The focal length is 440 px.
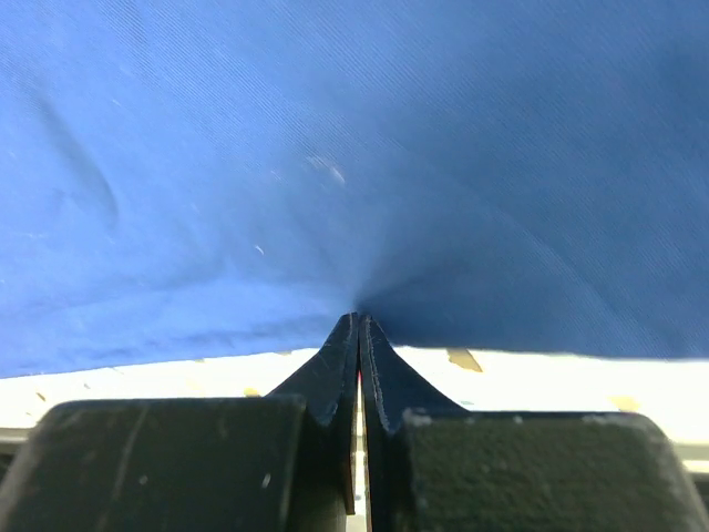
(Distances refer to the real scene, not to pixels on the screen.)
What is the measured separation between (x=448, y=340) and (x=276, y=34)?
115 millimetres

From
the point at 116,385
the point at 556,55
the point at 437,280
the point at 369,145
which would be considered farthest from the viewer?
the point at 116,385

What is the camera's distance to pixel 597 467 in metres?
0.03

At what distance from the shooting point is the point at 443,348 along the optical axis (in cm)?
16.8

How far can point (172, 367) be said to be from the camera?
9.53 inches

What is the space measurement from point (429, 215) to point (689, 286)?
3.03 inches

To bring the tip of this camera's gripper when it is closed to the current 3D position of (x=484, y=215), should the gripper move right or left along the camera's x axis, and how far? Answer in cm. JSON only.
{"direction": "right", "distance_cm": 3.6}

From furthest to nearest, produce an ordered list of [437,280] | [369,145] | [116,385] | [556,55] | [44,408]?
1. [44,408]
2. [116,385]
3. [437,280]
4. [369,145]
5. [556,55]

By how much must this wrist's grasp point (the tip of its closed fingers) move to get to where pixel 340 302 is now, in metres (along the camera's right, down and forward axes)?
(-0.007, -0.007, 0.010)

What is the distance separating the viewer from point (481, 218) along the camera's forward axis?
124mm

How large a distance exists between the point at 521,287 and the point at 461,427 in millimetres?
114

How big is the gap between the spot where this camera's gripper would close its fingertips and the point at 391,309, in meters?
0.01

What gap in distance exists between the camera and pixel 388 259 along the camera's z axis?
0.464 ft

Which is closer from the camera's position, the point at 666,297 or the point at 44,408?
the point at 666,297

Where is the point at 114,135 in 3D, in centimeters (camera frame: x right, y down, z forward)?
(-7.5, -4.1, 12.9)

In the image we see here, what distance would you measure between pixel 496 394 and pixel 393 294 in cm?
7.3

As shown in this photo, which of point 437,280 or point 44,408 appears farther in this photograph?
point 44,408

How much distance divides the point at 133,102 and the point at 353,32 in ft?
0.22

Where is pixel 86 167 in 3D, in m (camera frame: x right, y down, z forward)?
(-0.090, -0.034, 0.140)

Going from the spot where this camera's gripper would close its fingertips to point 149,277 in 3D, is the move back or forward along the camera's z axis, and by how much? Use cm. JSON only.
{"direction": "forward", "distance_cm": 2.1}

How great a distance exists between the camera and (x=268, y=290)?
0.536ft

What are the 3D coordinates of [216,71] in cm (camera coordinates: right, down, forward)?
(-3.7, -5.1, 11.0)

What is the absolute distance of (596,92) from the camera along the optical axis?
0.313ft

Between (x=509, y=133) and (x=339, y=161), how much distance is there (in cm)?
4.5

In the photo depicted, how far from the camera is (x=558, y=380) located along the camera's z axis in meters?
0.17

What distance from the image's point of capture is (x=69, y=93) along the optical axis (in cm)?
12.2

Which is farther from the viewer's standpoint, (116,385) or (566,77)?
(116,385)
